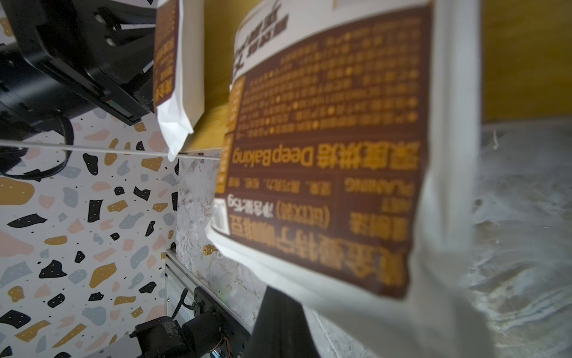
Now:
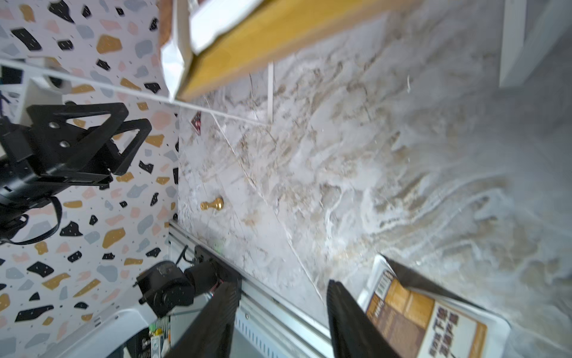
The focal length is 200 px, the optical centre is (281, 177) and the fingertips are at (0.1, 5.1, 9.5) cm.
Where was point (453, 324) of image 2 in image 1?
out of view
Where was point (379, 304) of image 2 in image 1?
out of view
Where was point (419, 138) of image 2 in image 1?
[514, 215]
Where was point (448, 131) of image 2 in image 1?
[566, 212]
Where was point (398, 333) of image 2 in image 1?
out of view
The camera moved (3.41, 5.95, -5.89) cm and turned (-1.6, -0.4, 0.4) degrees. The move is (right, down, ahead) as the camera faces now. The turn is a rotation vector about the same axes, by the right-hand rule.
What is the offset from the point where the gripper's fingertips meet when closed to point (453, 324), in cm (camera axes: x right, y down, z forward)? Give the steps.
In image 1: out of view, so can't triangulate
Depth ≈ 18.3 cm
Right of the camera ≈ 15.8 cm
Down from the camera ≈ 12.5 cm
Offset = (right, down, depth) - fingertips = (15.8, 12.5, 18.3) - (0.1, 5.1, 9.5) = (15.7, 7.4, 8.8) cm
Between the fingers? no
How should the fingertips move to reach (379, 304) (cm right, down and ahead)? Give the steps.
In image 1: out of view, so can't triangulate
Depth ≈ 21.4 cm
Right of the camera ≈ 10.4 cm
Down from the camera ≈ 12.7 cm
Offset = (right, down, depth) - fingertips = (10.4, 12.7, 21.4) - (0.1, 5.1, 9.5) = (10.3, 7.6, 11.9) cm
Between the fingers? no
